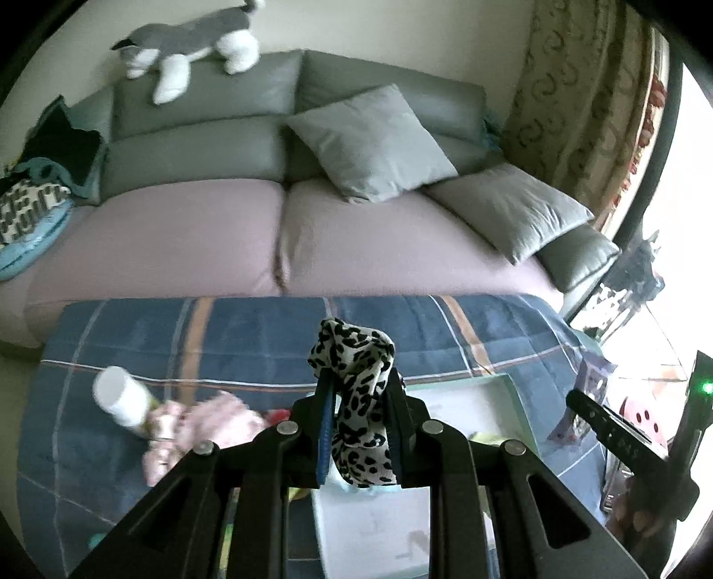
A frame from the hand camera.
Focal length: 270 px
How much more distant from the viewpoint is the spot at pixel (342, 141) than the spot at pixel (504, 344)? Roughly is fine. 23 centimeters.
How much more distant from the viewpoint is the spot at pixel (301, 100) than the spot at pixel (536, 383)? Roughly is fine. 39 centimeters.
How much more distant from the viewpoint is the spot at pixel (247, 85) than the spot at pixel (526, 345)? Roughly is fine. 22 centimeters.
Depth estimate for the spot at pixel (375, 344), please. Roughly is fine. 11 centimeters.
How far would I have to move to get from the spot at pixel (301, 100) to the spot at pixel (375, 344) in a straight line? Roughly is fine. 101 centimeters.
In three-dimensional space, how far apart are the spot at pixel (526, 345) and the spot at pixel (536, 383)? Roughly is fine. 8 centimeters.
Measure how far the spot at pixel (342, 141) and the spot at pixel (247, 85) are from each other. Roughly is fine. 44 centimeters.
